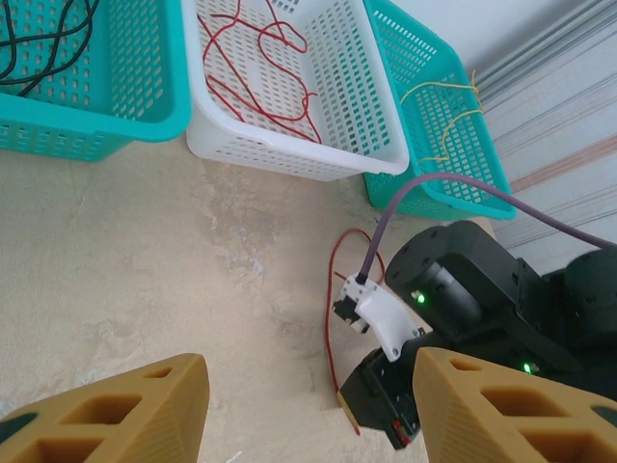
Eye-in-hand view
How much further from the camera does point column 597, row 322 appear to be than point column 102, row 393?
By about 13.1 cm.

Does point column 206, row 78 lie farther from the camera than point column 414, row 401?
Yes

Estimate depth: point column 98, row 405.
Somewhere near 7.2 cm.

Estimate the distance that separates point column 206, row 78 and point column 414, row 401.
My estimate is 38.5 cm.

Is point column 470, row 289 at a shallower depth than point column 275, row 35?
Yes

